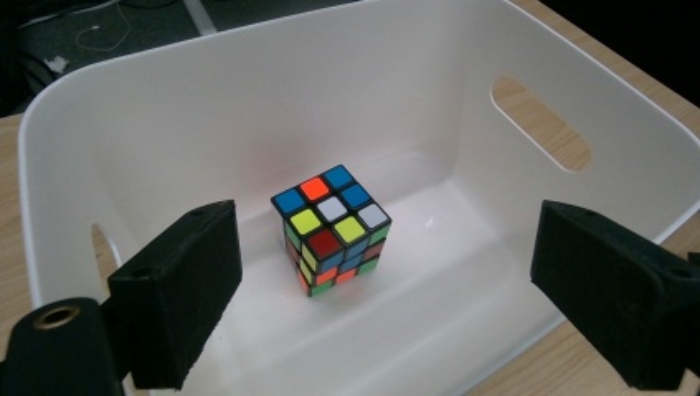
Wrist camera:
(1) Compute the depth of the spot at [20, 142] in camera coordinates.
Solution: 0.13 m or so.
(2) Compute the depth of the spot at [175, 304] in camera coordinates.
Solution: 0.07 m or so.
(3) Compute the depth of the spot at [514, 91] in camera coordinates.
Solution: 0.40 m or so.
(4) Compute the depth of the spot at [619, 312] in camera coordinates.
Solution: 0.07 m or so.
